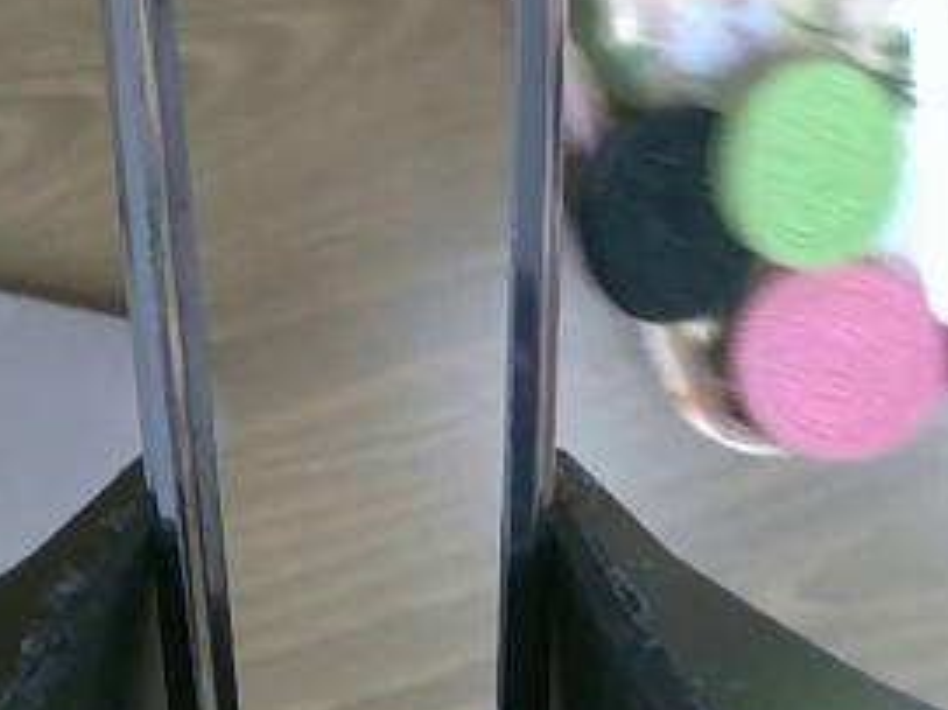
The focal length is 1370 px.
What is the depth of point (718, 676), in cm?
8.6
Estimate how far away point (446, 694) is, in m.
0.34
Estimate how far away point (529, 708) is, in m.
0.13
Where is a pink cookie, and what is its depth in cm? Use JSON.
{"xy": [841, 358], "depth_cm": 29.7}
